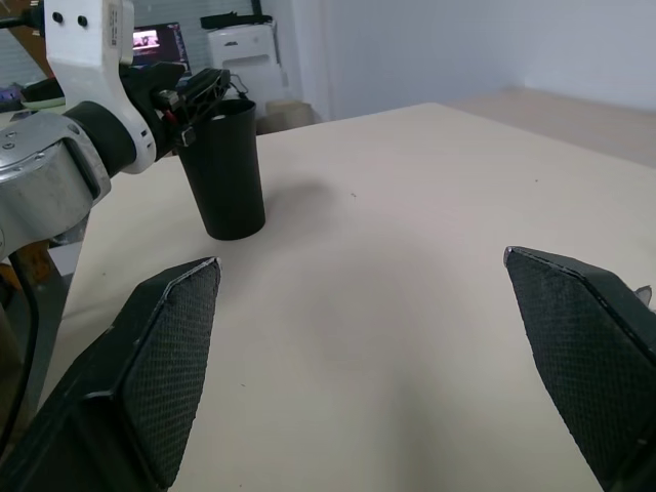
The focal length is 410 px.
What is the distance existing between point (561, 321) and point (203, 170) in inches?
12.06

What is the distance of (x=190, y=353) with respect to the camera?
0.079 m

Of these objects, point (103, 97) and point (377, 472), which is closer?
point (377, 472)

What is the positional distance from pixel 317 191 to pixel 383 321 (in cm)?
22.2

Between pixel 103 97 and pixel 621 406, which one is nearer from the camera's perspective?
pixel 621 406

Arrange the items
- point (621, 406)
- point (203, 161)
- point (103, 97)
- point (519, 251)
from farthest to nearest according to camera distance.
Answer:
1. point (203, 161)
2. point (103, 97)
3. point (519, 251)
4. point (621, 406)

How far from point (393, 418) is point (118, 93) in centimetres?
24.3

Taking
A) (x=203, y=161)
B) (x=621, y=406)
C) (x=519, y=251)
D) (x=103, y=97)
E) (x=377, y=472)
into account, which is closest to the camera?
(x=621, y=406)

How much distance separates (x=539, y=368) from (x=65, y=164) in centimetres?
24.1

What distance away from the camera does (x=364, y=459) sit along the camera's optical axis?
184mm

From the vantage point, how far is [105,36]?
226mm

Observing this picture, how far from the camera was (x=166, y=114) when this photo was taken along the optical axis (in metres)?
0.271

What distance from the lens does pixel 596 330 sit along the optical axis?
67mm

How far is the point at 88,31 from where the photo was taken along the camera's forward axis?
0.225 metres

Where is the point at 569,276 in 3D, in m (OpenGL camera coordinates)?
(0.046, -0.006, -0.075)

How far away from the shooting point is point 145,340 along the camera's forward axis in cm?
6.2

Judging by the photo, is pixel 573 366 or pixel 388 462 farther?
pixel 388 462

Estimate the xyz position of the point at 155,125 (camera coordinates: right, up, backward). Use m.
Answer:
(-0.111, 0.080, -0.266)

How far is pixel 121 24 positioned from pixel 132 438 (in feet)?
0.841

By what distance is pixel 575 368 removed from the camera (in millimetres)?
73

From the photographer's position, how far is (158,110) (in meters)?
0.269

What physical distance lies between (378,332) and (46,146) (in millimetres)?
216

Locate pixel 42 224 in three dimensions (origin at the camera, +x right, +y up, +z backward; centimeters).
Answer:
(-15.4, 1.2, -21.9)
